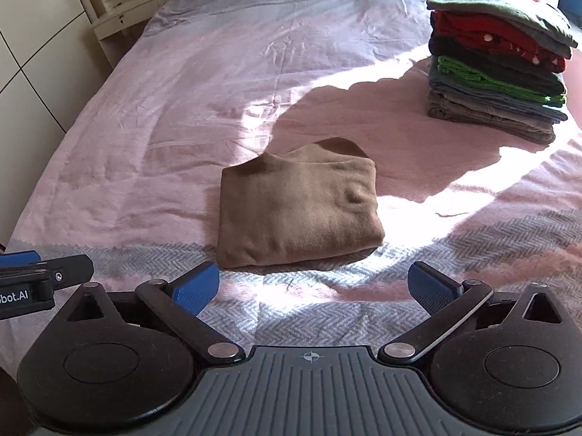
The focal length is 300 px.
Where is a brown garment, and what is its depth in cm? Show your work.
Pixel: (298, 205)
Endpoints: (218, 219), (376, 197)
Span in the image = √((376 − 218)² + (219 − 197)²) = 160 px
Real span ≈ 23.8 cm
Depth = focal length × real span / span in the image = 300 × 23.8 / 160 = 44.6 cm
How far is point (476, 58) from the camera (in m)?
0.46
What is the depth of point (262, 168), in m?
0.48
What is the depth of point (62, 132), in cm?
141.5
